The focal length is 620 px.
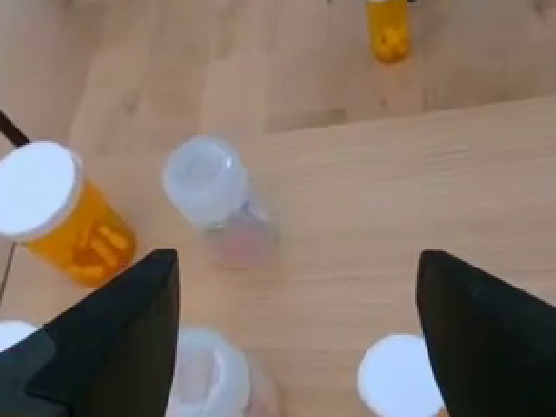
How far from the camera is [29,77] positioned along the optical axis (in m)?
0.458

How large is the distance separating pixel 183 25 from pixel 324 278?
0.825 feet

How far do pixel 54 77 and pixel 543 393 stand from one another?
44.3 centimetres

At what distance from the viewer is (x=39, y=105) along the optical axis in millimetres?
439

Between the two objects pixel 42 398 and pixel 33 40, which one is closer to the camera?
pixel 42 398

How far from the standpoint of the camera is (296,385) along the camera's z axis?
25.4 cm

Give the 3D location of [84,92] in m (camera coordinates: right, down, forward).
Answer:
(-0.139, -0.084, 0.434)

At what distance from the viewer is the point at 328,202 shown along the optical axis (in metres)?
0.290

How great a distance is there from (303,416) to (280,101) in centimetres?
20.1

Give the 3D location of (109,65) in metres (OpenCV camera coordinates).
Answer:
(-0.123, -0.104, 0.440)

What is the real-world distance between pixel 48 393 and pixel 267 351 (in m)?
0.208

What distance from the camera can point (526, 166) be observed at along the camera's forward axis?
0.897 feet

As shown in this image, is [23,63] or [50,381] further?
[23,63]

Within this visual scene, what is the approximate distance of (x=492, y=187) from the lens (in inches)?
10.74

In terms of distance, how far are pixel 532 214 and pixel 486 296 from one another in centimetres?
19.1

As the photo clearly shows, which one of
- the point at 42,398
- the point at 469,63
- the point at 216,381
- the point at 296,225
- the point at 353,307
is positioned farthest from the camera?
the point at 469,63

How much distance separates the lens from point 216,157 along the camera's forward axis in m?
0.240

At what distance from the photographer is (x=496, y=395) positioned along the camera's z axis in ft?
0.276

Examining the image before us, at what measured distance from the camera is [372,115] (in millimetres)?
361

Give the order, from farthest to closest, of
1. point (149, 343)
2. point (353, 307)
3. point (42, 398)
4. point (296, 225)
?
1. point (296, 225)
2. point (353, 307)
3. point (149, 343)
4. point (42, 398)

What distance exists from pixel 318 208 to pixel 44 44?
30.1cm

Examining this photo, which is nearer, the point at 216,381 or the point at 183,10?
the point at 216,381

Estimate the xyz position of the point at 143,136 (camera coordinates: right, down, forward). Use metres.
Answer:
(-0.088, -0.048, 0.399)
